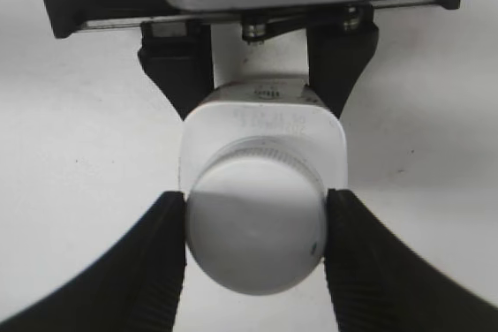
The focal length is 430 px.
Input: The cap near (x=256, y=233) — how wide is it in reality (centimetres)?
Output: roughly 3.6 cm
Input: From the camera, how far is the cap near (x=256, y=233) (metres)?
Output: roughly 0.112 m
